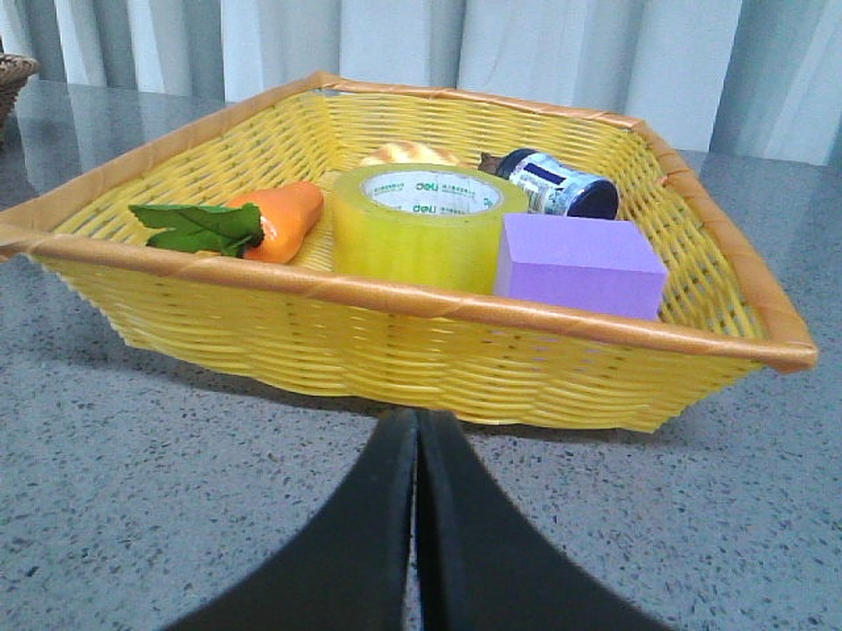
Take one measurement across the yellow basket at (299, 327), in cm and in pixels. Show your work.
Actual span: about 28.7 cm
Opposite edges: (49, 192), (793, 305)
Apparent span = sqrt((793 - 49)^2 + (305 - 192)^2) = 753 px
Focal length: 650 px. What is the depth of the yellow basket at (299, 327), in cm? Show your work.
Distance = focal length * actual span / apparent span = 650 * 28.7 / 753 = 24.8 cm
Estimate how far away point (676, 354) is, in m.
0.216
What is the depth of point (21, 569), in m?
0.205
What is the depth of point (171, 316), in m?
0.249
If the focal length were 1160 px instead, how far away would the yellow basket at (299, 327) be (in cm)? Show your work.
Distance = focal length * actual span / apparent span = 1160 * 28.7 / 753 = 44.2 cm
